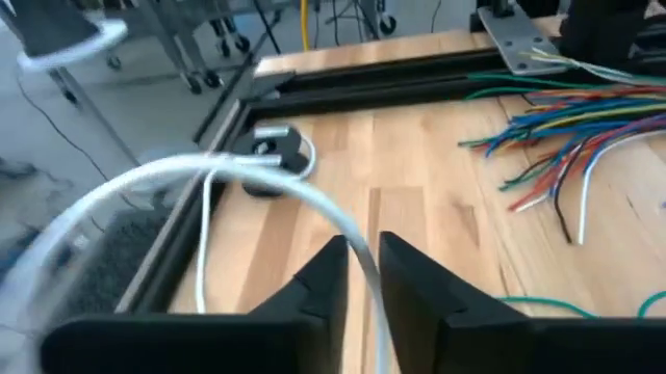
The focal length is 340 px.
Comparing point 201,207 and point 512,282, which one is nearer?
point 512,282

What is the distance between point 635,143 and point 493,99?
0.122 meters

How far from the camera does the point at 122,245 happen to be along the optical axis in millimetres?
555

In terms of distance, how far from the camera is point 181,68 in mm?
2174

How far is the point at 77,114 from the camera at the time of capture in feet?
7.881

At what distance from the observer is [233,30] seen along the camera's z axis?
256.4cm

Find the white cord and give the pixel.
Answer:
(311, 197)

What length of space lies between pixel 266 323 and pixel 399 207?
0.238 m

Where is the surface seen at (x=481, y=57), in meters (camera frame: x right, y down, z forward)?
(0.160, -0.146, 0.368)

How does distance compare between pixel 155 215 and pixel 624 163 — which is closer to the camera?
pixel 624 163

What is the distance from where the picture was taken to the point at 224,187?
32.2 cm

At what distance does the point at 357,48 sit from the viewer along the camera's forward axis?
0.493 m

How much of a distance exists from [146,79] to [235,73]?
831mm

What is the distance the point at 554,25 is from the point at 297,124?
1.083ft

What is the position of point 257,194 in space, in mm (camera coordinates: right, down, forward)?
(-71, 4, 305)

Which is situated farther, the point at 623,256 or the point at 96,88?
the point at 96,88

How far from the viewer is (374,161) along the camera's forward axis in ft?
1.015

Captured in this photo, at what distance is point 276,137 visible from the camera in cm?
31.6
